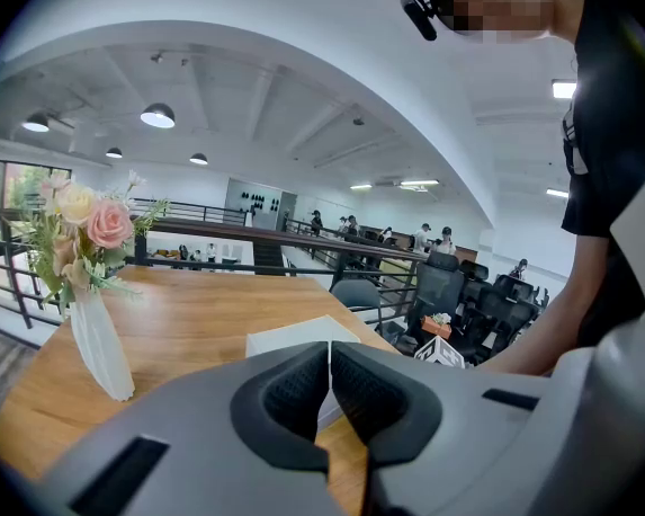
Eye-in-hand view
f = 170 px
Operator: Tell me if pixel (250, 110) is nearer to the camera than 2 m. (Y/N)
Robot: N
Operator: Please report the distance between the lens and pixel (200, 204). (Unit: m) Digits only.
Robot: 5.33
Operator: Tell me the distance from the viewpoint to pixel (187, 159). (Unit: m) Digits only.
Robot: 4.55
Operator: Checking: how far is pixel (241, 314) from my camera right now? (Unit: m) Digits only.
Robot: 0.54
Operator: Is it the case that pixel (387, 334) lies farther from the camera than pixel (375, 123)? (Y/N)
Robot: N
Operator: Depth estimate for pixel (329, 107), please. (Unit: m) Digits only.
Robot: 3.21
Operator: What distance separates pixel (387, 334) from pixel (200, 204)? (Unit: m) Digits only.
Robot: 6.89
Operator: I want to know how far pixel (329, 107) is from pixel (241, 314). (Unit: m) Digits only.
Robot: 4.59
